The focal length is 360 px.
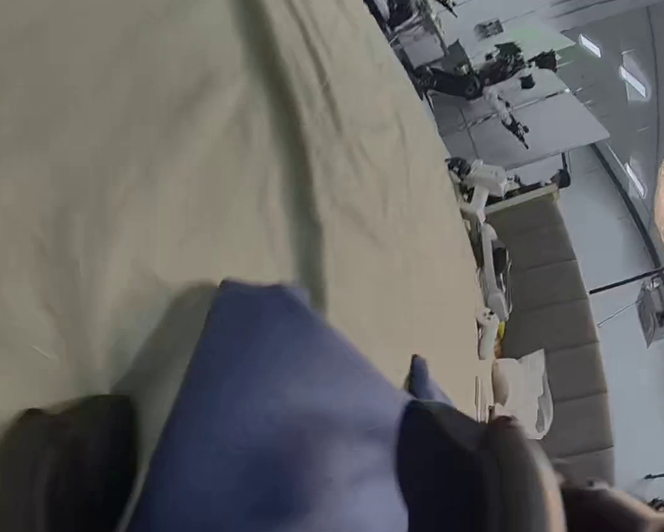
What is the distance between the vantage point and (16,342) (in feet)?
0.222

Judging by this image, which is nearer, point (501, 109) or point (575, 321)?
point (575, 321)

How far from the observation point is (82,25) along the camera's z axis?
0.097m

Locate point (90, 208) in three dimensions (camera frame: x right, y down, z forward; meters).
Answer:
(-0.076, -0.018, 0.096)

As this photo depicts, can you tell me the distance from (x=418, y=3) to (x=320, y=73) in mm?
4101

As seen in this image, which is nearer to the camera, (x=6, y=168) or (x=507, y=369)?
(x=6, y=168)

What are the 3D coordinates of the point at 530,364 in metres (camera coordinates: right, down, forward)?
(0.612, 0.298, 0.979)

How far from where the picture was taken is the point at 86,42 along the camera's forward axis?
0.325ft

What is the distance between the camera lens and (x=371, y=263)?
11.36 inches

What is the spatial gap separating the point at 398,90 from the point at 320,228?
594mm

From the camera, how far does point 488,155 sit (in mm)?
3073

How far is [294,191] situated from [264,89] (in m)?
0.071

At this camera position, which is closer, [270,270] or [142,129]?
[142,129]

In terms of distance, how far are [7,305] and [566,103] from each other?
405.1 cm

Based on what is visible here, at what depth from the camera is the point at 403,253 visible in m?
0.376

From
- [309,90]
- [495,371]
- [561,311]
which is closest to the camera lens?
[309,90]

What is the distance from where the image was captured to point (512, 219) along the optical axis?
4.436ft

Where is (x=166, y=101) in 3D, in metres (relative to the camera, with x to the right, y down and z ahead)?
(-0.069, -0.071, 0.133)

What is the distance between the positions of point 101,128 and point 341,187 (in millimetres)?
191

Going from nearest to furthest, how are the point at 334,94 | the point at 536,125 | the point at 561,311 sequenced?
1. the point at 334,94
2. the point at 561,311
3. the point at 536,125

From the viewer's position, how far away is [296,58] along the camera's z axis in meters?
0.267

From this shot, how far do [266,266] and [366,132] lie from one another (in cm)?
25.8

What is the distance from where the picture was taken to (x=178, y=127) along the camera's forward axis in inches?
5.40
